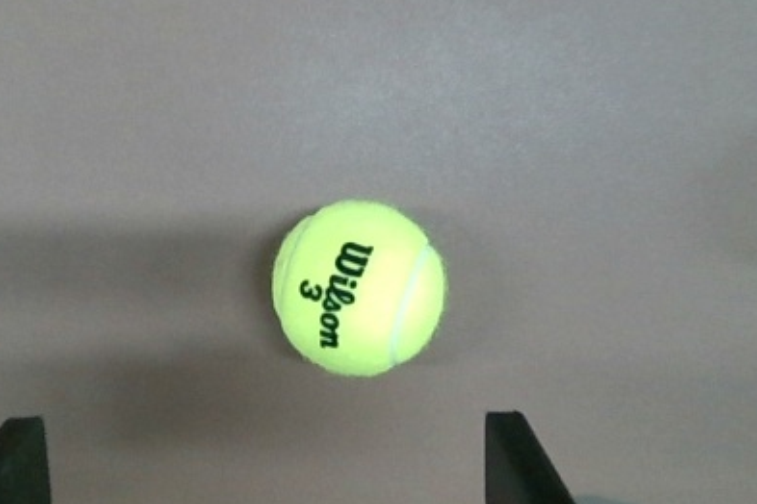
Question: Is the gripper's alignment error with respect to the ball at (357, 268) at most 50 mm? Answer yes or no.
Answer: Yes

Question: As pictured, are the gripper fingers to the left or the right of the black logo?
Answer: Left

